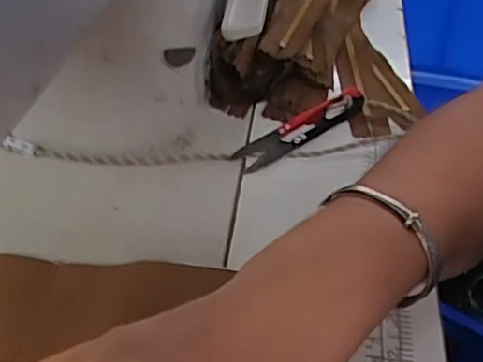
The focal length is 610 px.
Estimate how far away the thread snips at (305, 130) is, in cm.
39.6
